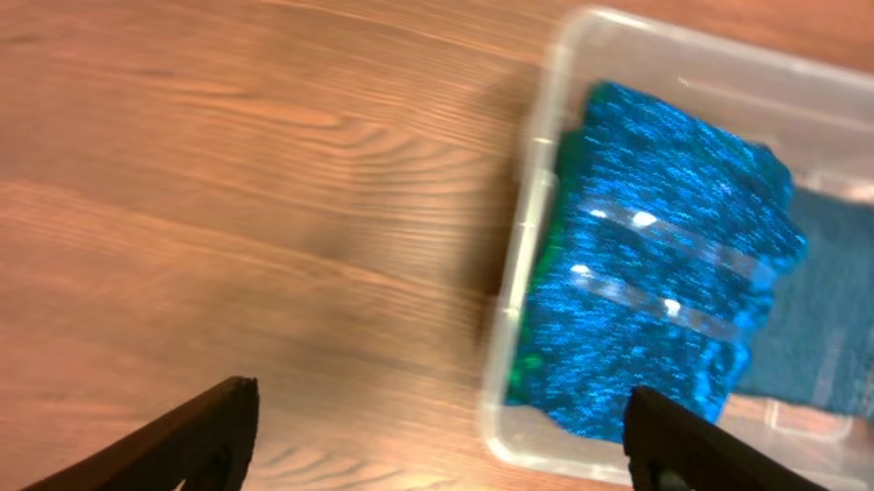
[request] Would a person facing the camera need to reach to their left to get the sparkly blue cloth @ (672, 244)?
[reply] yes
[request] Suppose a fan blew on the container @ (787, 101) from the side that faces away from the centre of the picture. Which way would it get pushed, right or left?
[reply] left
